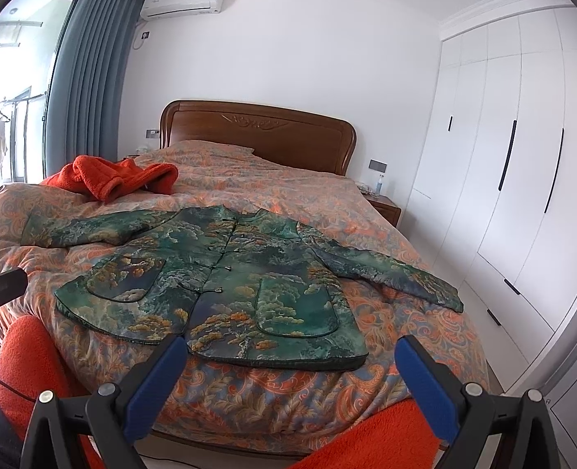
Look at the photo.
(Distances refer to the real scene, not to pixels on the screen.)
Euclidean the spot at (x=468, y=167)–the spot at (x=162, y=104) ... 292 cm
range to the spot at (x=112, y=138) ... 222 cm
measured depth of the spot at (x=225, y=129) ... 218 cm
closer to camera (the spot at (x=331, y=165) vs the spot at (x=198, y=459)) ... the spot at (x=198, y=459)
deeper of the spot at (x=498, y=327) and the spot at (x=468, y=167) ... the spot at (x=468, y=167)
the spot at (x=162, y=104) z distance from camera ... 219 cm
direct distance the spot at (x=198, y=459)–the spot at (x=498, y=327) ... 161 cm
